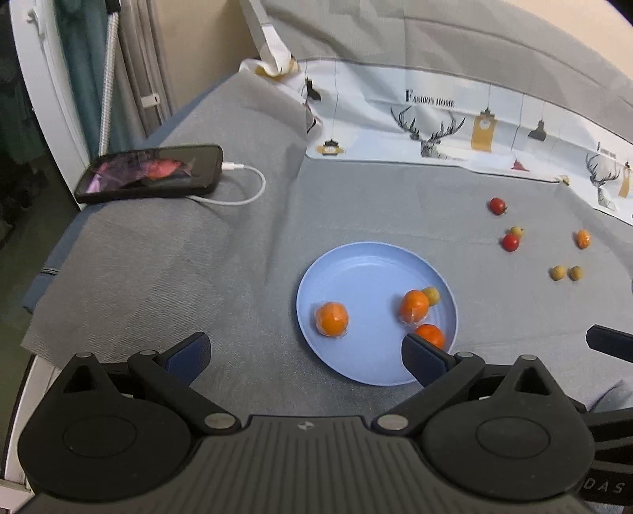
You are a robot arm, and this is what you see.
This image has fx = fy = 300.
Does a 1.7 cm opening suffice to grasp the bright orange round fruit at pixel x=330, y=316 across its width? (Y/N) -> N
